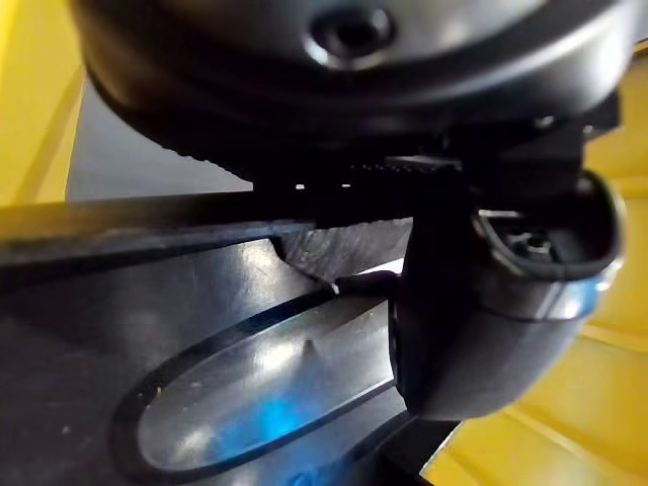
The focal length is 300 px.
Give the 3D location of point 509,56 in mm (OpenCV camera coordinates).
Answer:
(23, -27, 40)

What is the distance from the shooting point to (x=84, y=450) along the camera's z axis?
7.1 centimetres

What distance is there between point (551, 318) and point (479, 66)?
42 mm

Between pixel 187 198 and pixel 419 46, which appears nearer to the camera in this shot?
pixel 419 46

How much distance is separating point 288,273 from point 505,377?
0.055 m

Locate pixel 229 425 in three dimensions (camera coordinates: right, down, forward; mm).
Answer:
(-32, 50, 90)

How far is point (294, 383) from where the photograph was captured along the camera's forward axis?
9.6 centimetres

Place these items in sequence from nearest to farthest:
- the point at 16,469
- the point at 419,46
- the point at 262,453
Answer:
1. the point at 419,46
2. the point at 16,469
3. the point at 262,453

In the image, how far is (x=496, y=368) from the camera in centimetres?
6.2

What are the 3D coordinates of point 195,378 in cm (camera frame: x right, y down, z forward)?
(-3.6, 3.1, 7.8)

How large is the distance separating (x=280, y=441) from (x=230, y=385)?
0.037 metres

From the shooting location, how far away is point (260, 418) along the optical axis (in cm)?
9.5

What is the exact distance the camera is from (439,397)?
74mm

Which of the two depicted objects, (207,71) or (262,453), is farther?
(262,453)

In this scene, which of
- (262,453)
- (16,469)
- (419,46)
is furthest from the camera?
(262,453)

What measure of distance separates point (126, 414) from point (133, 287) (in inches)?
1.34

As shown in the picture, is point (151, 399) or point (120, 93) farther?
point (151, 399)

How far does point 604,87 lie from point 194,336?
0.300 feet

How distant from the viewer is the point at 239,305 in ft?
0.250

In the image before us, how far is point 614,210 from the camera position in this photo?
51 millimetres

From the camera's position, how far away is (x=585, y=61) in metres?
0.040

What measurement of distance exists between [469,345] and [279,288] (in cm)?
4.7

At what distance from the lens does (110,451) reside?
0.074 m
